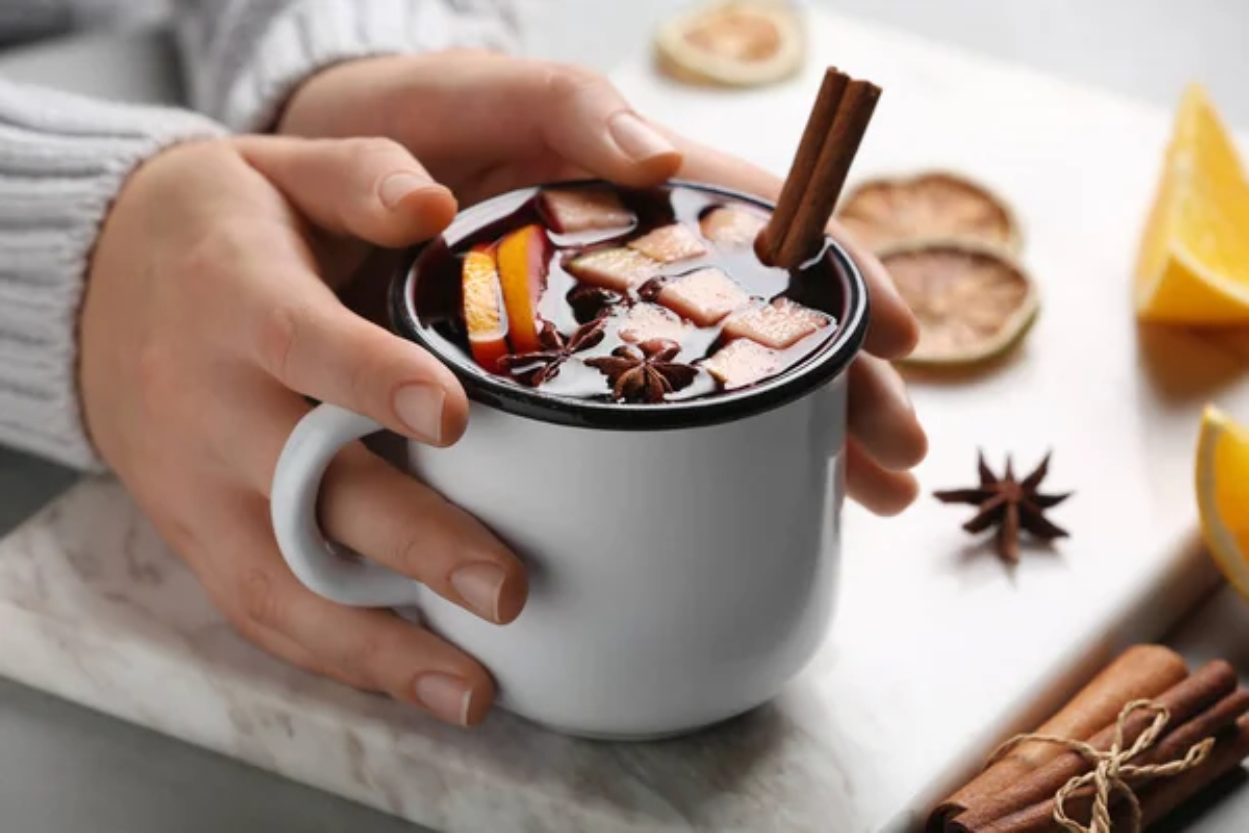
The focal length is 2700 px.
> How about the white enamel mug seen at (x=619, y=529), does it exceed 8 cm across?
Yes
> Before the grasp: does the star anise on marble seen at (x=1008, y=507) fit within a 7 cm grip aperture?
Yes
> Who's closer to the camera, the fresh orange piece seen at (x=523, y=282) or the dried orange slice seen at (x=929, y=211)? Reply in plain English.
The nearer to the camera, of the fresh orange piece seen at (x=523, y=282) and the dried orange slice seen at (x=929, y=211), is the fresh orange piece.
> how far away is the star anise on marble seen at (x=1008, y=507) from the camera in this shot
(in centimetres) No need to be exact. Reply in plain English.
The depth of the star anise on marble seen at (x=1008, y=507) is 57 cm.
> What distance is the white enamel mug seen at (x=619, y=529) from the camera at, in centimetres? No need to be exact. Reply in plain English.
In this image, the depth of the white enamel mug seen at (x=619, y=529) is roughly 47 cm.
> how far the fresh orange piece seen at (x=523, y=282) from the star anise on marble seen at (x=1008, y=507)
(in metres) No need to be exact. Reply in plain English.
distance from the fresh orange piece seen at (x=523, y=282) to the star anise on marble seen at (x=1008, y=507) is roughly 0.13 m
